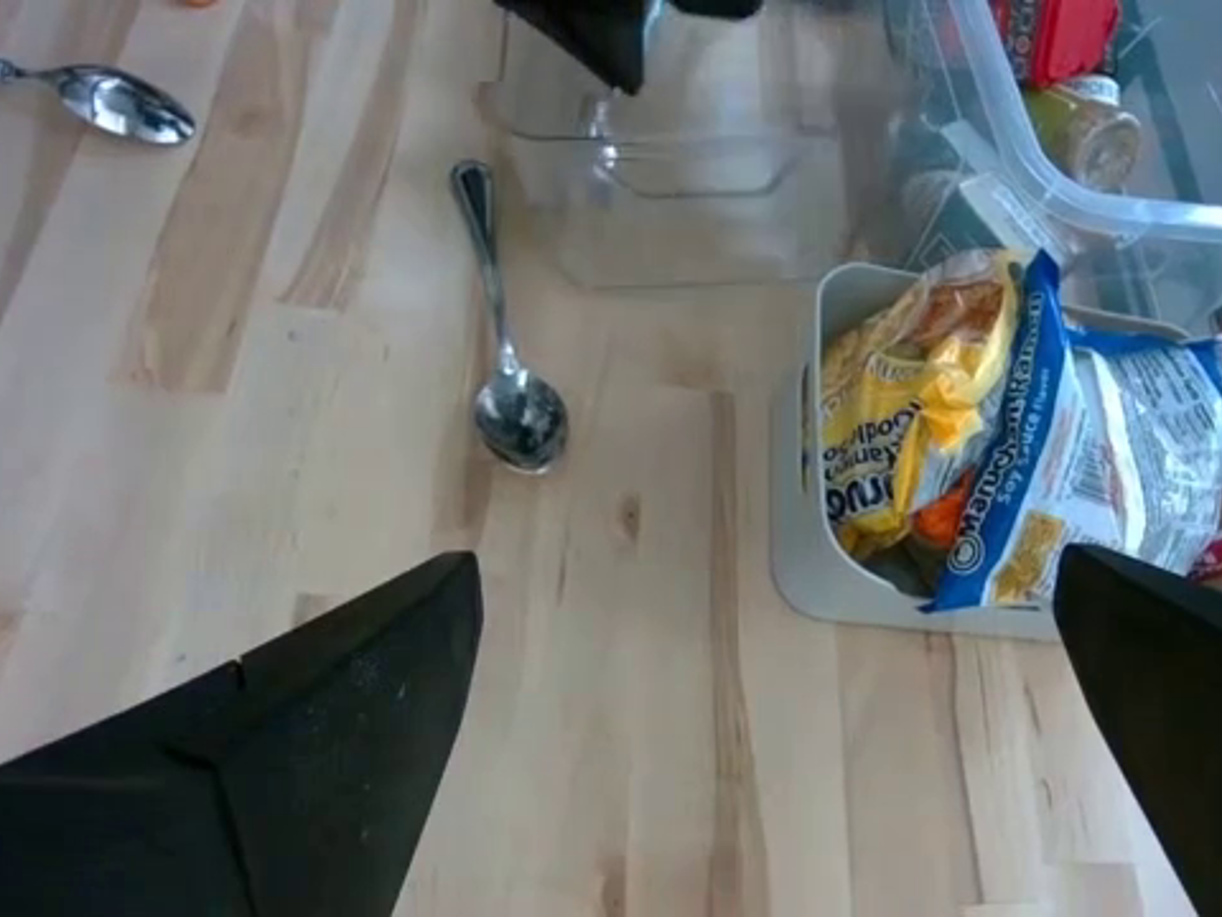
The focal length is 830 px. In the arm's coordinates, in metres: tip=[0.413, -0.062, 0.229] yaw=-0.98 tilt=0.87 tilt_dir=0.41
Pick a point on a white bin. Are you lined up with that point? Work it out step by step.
White bin: pixel (798, 551)
Going straight down, the gripper lands at: (608, 789)
Gap right in the picture ≈ 0.068 m
Gap up in the picture ≈ 0.088 m
Picture right, in the arm's axes = (cos(yaw), sin(yaw)) = (cos(-0.98), sin(-0.98)) = (0.557, -0.830)
Picture up, in the arm's axes = (-sin(yaw), cos(yaw)) = (0.830, 0.557)
Move = gap right * picture right + gap up * picture up = 0.068 * (0.557, -0.830) + 0.088 * (0.830, 0.557) = (0.111, -0.007) m
Goal = tip + move = (0.413, -0.062) + (0.111, -0.007) = (0.524, -0.069) m
Length of the move = sqrt(0.111^2 + (-0.007)^2) = 0.111 m
Lined up (within 0.02 m)? 0.111 >= 0.02, so no
